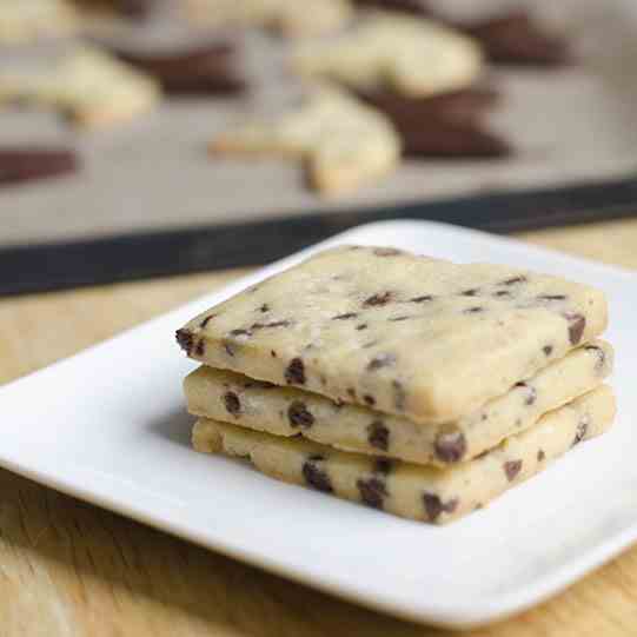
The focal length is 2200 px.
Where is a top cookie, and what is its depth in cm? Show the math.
Pixel: (399, 331)
Edge pixels: (177, 334), (604, 327)
Size in the image = √((604 - 177)² + (334 - 327)²) = 427 px
Physical size ≈ 7.5 cm
Depth = focal length × physical size / size in the image = 2200 × 7.5 / 427 = 38.6 cm
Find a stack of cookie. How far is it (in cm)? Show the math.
Pixel: (399, 377)
Edge pixels: (187, 377), (608, 373)
Size in the image = √((608 - 187)² + (377 - 373)²) = 421 px
Physical size ≈ 7.3 cm
Depth = focal length × physical size / size in the image = 2200 × 7.3 / 421 = 38.1 cm
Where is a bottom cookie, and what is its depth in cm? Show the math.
Pixel: (407, 477)
Edge pixels: (196, 449), (609, 424)
Size in the image = √((609 - 196)² + (449 - 424)²) = 414 px
Physical size ≈ 7.1 cm
Depth = focal length × physical size / size in the image = 2200 × 7.1 / 414 = 37.7 cm
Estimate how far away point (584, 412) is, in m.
0.396
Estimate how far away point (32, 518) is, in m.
0.406
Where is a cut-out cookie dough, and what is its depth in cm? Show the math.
Pixel: (323, 140)
Edge pixels: (217, 135), (398, 145)
Size in the image = √((398 - 217)² + (145 - 135)²) = 181 px
Physical size ≈ 6.1 cm
Depth = focal length × physical size / size in the image = 2200 × 6.1 / 181 = 74.1 cm
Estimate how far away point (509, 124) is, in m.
0.777
